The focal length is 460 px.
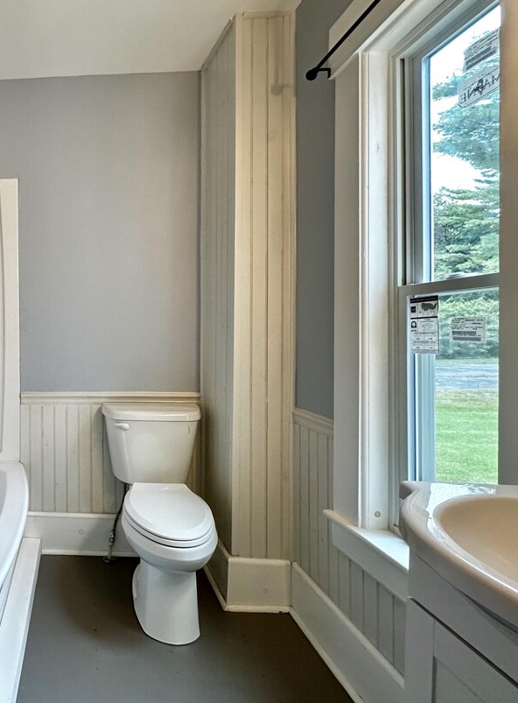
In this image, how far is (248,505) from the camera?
1999mm

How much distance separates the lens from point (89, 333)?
2464 mm

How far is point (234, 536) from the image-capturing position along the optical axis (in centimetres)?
200

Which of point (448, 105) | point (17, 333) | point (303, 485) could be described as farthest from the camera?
point (17, 333)

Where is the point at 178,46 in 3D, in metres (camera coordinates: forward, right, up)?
(2.24, -0.39, 1.48)

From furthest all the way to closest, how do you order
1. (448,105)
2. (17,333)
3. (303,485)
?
(17,333), (303,485), (448,105)

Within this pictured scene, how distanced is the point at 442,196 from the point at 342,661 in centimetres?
154

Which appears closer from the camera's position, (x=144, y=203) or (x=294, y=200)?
(x=294, y=200)

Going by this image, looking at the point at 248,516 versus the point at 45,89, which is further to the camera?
the point at 45,89

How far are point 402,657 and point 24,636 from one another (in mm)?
1308

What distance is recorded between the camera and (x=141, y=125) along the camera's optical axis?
245 centimetres

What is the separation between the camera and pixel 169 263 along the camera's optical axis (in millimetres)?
2479

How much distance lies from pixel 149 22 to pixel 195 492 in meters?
2.30

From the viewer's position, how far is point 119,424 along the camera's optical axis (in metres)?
2.18

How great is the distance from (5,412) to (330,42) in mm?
2253

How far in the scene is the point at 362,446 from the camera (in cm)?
149

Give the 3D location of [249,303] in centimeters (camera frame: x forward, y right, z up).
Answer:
(199, -4, 21)

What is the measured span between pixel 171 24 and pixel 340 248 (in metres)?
1.41

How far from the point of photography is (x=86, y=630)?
179cm

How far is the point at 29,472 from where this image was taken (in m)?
2.45

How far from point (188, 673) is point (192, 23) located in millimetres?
2628

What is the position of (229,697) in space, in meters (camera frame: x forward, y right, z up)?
(1.47, -0.09, -1.11)

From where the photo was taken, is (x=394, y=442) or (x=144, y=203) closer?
(x=394, y=442)
